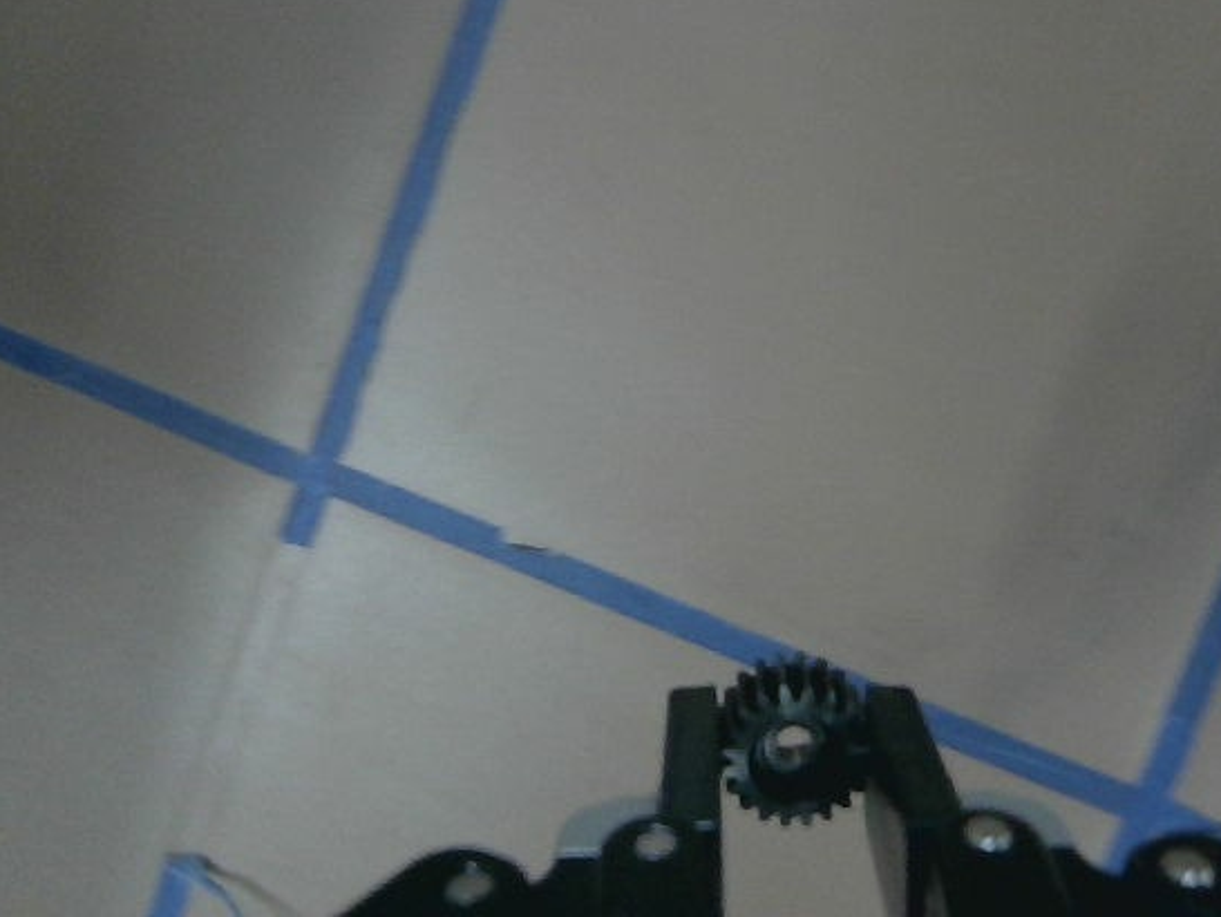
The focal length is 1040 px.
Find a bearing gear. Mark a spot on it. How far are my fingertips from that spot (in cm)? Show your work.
Where the fingertips would meet: pixel (789, 754), depth ~ 16.0 cm
Bearing gear: pixel (794, 754), depth ~ 14.4 cm
Forward = object depth - fingertip depth = 14.4 - 16.0 = -1.6 cm
Right of the fingertips ~ -0.1 cm
Down from the fingertips ~ -0.6 cm
Straight-line distance = sqrt(forward**2 + right**2 + down**2) = sqrt((-1.6)**2 + (-0.1)**2 + (-0.6)**2) = 1.7 cm
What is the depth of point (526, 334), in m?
0.288
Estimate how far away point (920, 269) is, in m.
0.279
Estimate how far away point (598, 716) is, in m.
0.295
